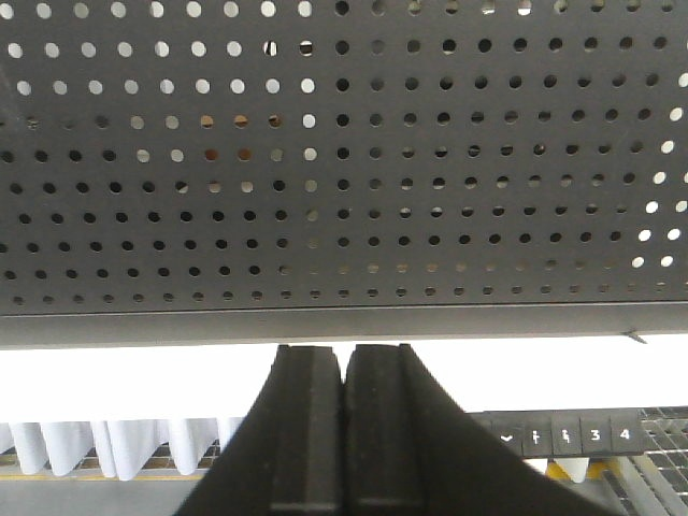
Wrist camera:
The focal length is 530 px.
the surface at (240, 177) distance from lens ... 264 millimeters
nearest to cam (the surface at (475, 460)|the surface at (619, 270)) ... the surface at (475, 460)
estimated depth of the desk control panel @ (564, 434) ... 294 millimeters
